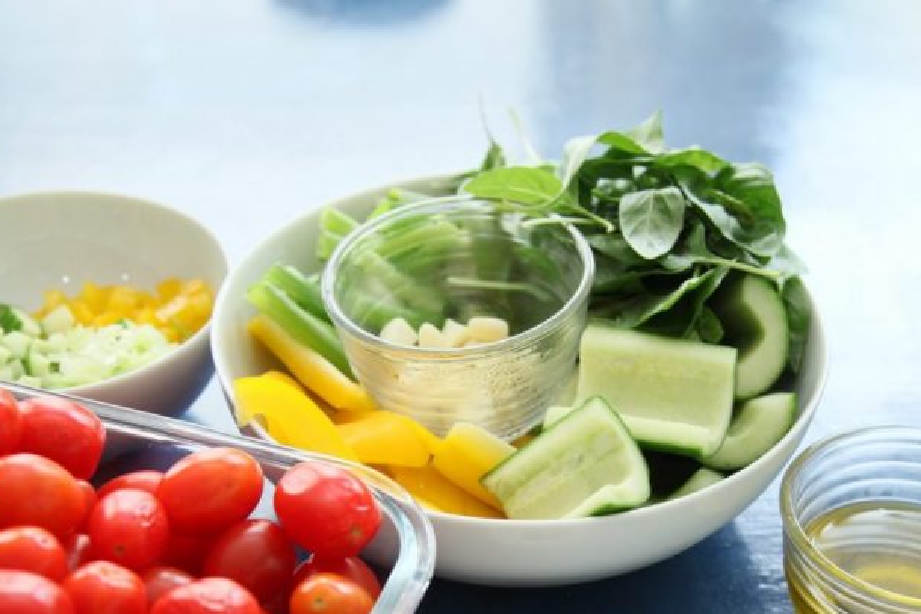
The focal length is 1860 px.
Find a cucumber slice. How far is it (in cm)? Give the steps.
Pixel: (573, 469)
Opposite edges: (490, 492), (640, 449)
Size in pixels = √((640 − 490)² + (492 − 449)²) = 156 px
Actual size ≈ 4.6 cm
Distance from the camera = focal length × actual size ÷ size in pixels = 1860 × 4.6 ÷ 156 = 54.8 cm
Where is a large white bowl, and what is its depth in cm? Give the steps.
Pixel: (520, 536)
Opposite edges: (217, 304), (707, 536)
Size in pixels = √((707 − 217)² + (536 − 304)²) = 542 px
Actual size ≈ 15.7 cm
Distance from the camera = focal length × actual size ÷ size in pixels = 1860 × 15.7 ÷ 542 = 53.9 cm
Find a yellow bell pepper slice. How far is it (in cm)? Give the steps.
Pixel: (310, 366)
Opposite edges: (248, 319), (371, 409)
Size in pixels = √((371 − 248)² + (409 − 319)²) = 152 px
Actual size ≈ 4.9 cm
Distance from the camera = focal length × actual size ÷ size in pixels = 1860 × 4.9 ÷ 152 = 60.0 cm
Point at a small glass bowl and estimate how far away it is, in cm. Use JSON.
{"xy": [918, 554], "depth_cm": 56.7}
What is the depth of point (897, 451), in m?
0.573
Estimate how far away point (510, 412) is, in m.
0.595
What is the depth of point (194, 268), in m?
0.682
